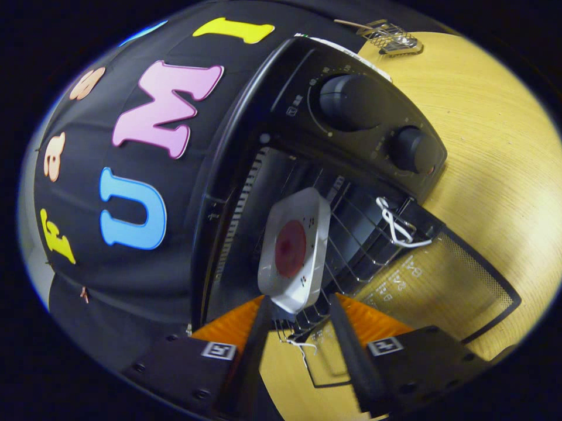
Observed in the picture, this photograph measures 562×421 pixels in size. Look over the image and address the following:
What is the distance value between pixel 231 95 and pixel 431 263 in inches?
25.53

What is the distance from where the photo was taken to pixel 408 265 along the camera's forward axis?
166 mm

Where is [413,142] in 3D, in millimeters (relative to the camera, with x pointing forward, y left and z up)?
(97, -86, 53)

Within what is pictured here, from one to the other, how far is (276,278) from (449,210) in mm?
225

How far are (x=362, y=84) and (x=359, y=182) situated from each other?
7.4cm

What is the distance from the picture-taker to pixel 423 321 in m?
0.119

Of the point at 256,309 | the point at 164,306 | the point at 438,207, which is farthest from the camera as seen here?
the point at 164,306

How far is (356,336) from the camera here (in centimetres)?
7.3

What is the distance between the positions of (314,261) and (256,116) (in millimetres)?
150

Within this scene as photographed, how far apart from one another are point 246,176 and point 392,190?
110mm

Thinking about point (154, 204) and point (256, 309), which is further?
point (154, 204)

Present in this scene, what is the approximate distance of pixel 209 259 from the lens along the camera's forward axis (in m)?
0.117

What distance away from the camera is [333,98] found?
7.4 cm

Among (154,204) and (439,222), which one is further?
(154,204)

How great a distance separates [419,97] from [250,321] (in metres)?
0.358

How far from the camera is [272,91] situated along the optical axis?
73 millimetres

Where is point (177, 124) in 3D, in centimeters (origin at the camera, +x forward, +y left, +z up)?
(47.3, 32.8, 30.6)

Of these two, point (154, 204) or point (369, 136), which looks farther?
point (154, 204)

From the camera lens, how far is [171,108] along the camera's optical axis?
0.440 m

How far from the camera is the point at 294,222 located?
229mm

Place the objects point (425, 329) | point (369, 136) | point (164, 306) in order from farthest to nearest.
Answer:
1. point (164, 306)
2. point (369, 136)
3. point (425, 329)

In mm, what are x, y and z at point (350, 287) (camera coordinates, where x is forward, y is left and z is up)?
(173, -70, -91)

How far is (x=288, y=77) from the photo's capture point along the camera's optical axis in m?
0.069
